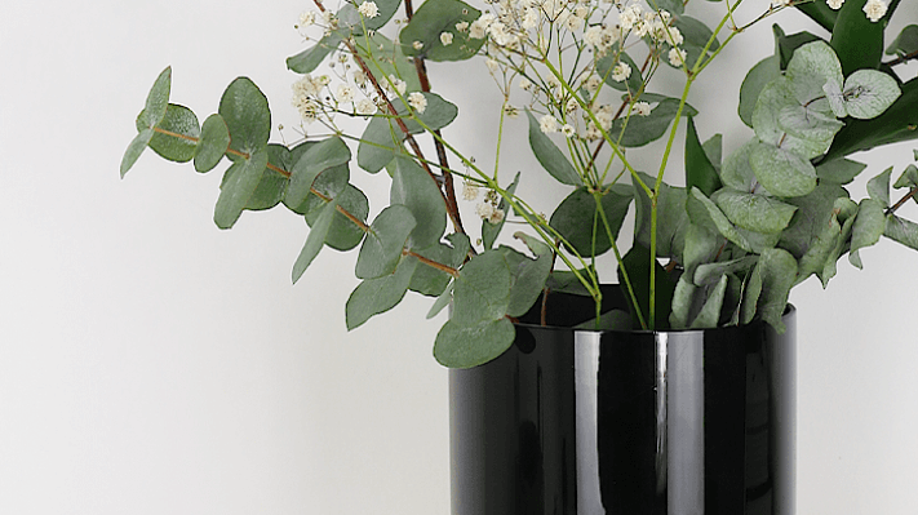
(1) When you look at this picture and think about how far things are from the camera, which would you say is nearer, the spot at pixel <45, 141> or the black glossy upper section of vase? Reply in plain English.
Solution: The black glossy upper section of vase is nearer.
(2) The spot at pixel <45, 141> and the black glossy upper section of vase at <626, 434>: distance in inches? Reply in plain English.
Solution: 11.5 in or so.
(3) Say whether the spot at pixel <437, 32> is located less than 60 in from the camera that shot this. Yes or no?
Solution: Yes
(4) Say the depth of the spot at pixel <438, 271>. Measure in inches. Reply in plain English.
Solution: Its depth is about 26.5 in.
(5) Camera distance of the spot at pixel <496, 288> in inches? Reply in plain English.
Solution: Approximately 25.4 in.
